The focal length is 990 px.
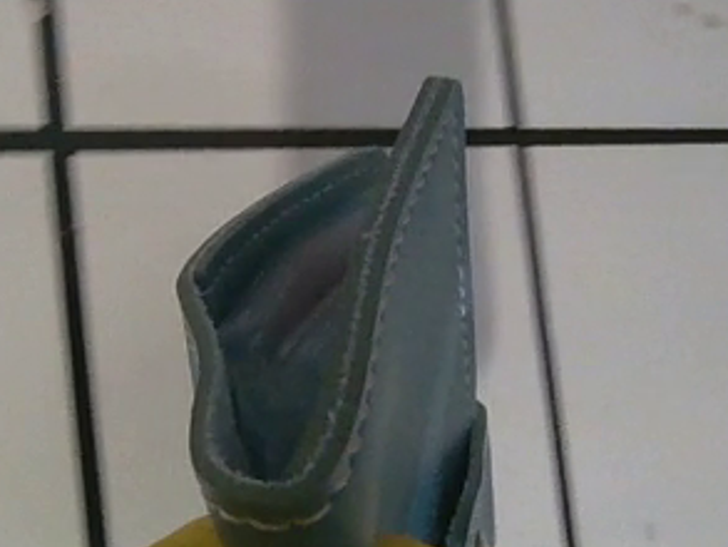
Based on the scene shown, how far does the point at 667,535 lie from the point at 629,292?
5.4 centimetres

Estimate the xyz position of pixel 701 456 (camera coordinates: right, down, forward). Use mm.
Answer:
(77, 42, 234)

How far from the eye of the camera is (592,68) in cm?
22.4

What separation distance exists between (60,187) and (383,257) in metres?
0.079

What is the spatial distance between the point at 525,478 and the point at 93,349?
9.4 centimetres

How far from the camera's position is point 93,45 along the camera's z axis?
151 millimetres

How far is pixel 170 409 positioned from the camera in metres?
0.154

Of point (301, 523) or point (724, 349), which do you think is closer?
point (301, 523)

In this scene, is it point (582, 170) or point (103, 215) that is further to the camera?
point (582, 170)

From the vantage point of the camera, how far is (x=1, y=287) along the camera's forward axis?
13.9 cm

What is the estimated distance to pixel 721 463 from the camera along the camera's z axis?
9.38 inches

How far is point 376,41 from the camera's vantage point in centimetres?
18.6

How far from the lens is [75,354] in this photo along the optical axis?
145 millimetres

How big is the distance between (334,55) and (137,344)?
0.065 metres

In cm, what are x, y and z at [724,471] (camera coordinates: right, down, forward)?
(8.3, 4.6, 23.9)

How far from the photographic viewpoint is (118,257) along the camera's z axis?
0.151 m

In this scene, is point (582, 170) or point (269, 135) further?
point (582, 170)
